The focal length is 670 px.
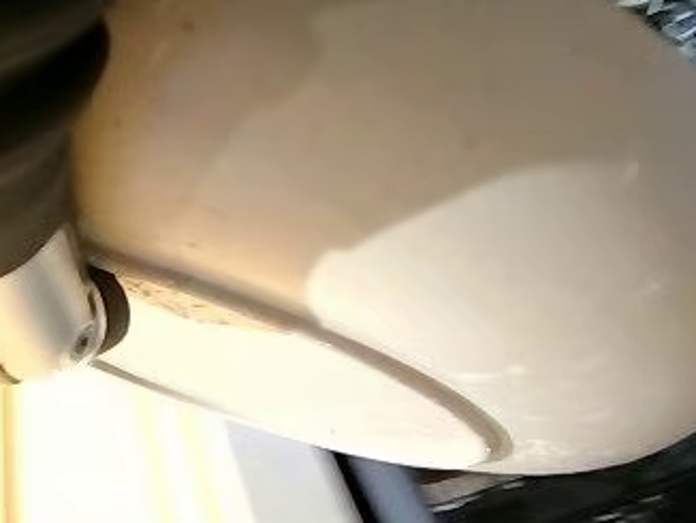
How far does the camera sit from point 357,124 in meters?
0.08

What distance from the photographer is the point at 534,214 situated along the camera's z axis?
0.09 meters

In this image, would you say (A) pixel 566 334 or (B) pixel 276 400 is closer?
(A) pixel 566 334

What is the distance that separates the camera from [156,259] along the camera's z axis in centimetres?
8.9

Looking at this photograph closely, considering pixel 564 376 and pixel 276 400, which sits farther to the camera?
pixel 276 400

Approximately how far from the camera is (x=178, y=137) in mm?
80

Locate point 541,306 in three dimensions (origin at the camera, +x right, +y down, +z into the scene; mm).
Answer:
(25, 6, 98)

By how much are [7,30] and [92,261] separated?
0.05 meters

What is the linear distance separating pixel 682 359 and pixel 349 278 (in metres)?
0.05

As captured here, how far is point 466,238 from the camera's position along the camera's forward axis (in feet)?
0.29

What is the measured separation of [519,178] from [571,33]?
1.6 centimetres

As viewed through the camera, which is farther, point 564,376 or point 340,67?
point 564,376

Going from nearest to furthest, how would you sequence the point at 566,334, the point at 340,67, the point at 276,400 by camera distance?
the point at 340,67, the point at 566,334, the point at 276,400

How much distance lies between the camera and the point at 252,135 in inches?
3.19

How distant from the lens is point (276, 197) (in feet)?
0.28

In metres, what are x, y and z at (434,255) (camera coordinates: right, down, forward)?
(0.010, -0.001, 0.090)

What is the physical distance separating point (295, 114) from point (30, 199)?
0.03 m

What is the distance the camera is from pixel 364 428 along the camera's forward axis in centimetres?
14.8

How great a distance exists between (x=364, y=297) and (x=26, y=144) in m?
0.05

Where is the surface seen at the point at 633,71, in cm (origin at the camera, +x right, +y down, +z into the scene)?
(3.1, -2.1, 8.6)

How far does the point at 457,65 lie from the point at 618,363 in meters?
0.05

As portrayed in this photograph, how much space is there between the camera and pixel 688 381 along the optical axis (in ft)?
0.38

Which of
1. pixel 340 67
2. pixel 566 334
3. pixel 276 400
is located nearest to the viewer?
pixel 340 67
